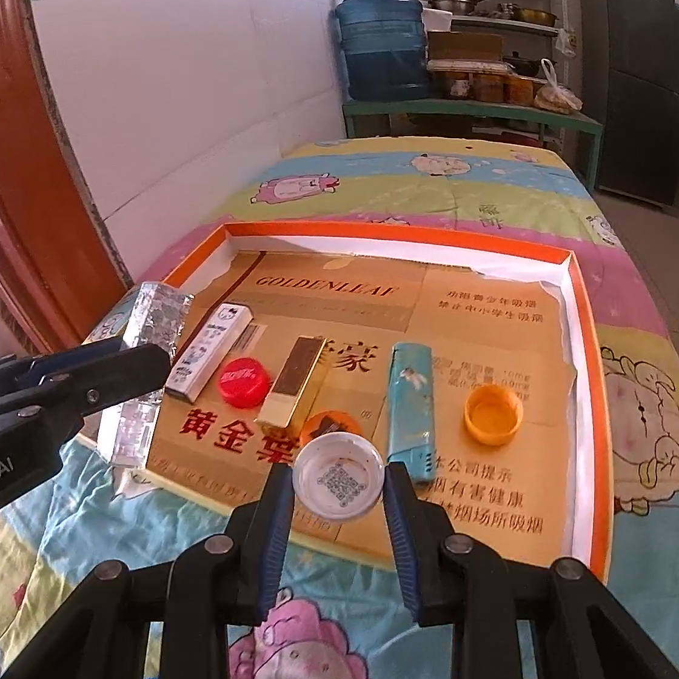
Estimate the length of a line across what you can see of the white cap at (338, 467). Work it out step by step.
True size ≈ 2.9 cm
Endpoints: (338, 431), (338, 521)
Size in pixels = 521 - 431 = 90 px
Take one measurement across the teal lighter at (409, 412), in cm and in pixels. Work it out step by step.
True size ≈ 2.2 cm
Endpoints: (388, 412), (433, 412)
Size in pixels = 433 - 388 = 45 px
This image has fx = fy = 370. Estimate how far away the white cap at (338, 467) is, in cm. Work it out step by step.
Distance from the camera = focal length * true size / size in pixels = 370 * 2.9 / 90 = 11.9 cm
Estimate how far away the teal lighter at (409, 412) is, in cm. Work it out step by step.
Distance from the camera = focal length * true size / size in pixels = 370 * 2.2 / 45 = 18.1 cm
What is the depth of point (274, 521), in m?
0.085
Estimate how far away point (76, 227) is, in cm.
26.4
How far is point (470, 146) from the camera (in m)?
0.517
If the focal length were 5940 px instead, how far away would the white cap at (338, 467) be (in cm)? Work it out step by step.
Distance from the camera = focal length * true size / size in pixels = 5940 * 2.9 / 90 = 191.4 cm
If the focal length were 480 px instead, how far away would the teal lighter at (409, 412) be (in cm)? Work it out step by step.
Distance from the camera = focal length * true size / size in pixels = 480 * 2.2 / 45 = 23.5 cm
